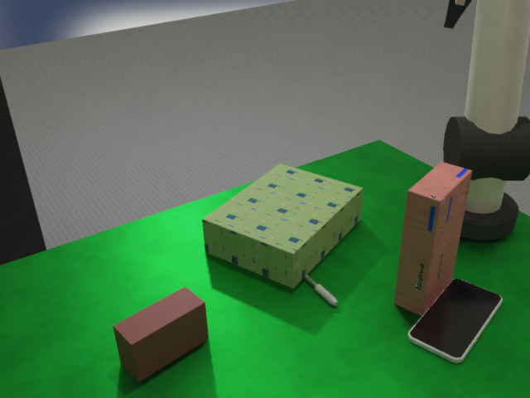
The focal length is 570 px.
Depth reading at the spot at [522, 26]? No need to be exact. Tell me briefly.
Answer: Maybe 31 inches.
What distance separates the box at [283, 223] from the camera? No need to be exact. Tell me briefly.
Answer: Maybe 33 inches.
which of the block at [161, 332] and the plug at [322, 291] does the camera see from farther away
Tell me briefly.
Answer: The plug.
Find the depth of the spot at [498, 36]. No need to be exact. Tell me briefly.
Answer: That's 31 inches.
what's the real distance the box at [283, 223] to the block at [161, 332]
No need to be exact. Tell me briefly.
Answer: It's about 10 inches.
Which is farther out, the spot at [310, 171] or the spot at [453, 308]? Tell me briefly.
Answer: It's the spot at [310, 171].
